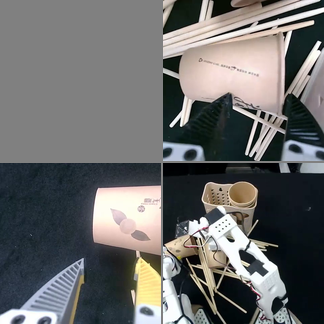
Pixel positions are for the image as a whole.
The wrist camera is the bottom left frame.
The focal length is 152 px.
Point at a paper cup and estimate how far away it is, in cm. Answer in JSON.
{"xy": [149, 220], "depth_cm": 11.6}
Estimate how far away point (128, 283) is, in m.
0.176
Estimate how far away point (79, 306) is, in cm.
17.3
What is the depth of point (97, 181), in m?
0.184
